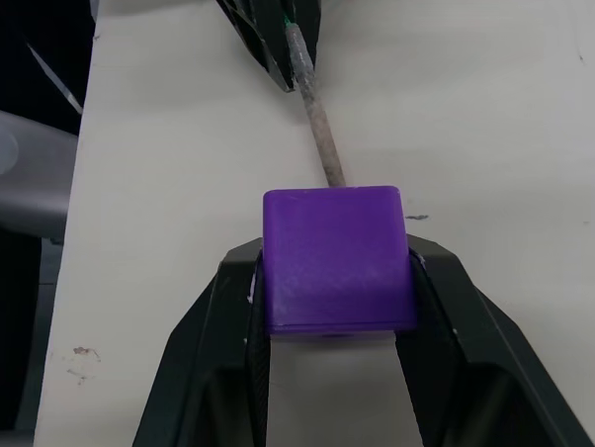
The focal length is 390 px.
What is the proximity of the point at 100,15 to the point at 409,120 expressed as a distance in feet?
0.423

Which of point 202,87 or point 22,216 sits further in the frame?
point 22,216

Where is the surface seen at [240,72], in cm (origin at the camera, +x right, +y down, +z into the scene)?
(-2.0, -5.3, 13.4)

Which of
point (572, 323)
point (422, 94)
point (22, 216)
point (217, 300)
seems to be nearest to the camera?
point (217, 300)

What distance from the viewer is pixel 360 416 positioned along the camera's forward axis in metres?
0.080

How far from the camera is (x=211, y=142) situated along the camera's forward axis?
0.404 ft

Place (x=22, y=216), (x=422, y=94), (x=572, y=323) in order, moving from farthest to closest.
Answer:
(x=22, y=216)
(x=422, y=94)
(x=572, y=323)

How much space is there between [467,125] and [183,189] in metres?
0.090

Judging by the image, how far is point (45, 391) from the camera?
3.85 inches

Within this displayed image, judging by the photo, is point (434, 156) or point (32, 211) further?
point (32, 211)

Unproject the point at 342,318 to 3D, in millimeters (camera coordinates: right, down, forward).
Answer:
(8, 18, 72)

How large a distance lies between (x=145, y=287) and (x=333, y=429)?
6.2 centimetres

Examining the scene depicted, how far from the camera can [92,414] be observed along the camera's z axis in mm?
95

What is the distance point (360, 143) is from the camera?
11.8 cm

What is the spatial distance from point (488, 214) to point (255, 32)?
8.2 cm

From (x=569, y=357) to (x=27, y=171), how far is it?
299mm

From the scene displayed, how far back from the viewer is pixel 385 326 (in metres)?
0.072

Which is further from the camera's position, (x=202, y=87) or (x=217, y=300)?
(x=202, y=87)

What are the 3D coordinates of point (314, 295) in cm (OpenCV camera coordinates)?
(0.3, 1.4, 7.4)

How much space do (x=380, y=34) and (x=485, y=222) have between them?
0.251ft

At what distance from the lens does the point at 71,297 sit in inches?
4.21

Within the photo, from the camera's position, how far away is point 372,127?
0.397 ft

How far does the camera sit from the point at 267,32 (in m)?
0.103
